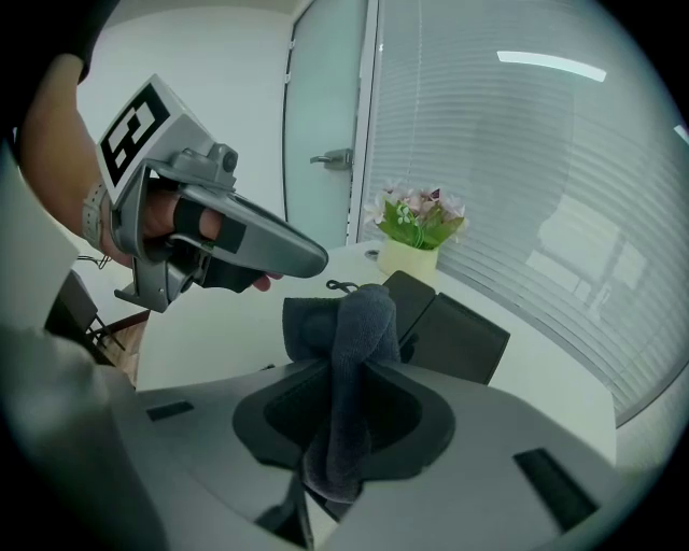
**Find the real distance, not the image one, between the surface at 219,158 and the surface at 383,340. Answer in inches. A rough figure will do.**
7

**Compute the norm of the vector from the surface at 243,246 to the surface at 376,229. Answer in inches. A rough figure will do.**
20

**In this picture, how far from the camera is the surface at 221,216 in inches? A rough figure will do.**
3

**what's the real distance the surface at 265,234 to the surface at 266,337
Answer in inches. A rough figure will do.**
7

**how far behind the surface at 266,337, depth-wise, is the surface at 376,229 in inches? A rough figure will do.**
14

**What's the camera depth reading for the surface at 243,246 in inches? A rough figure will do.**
4

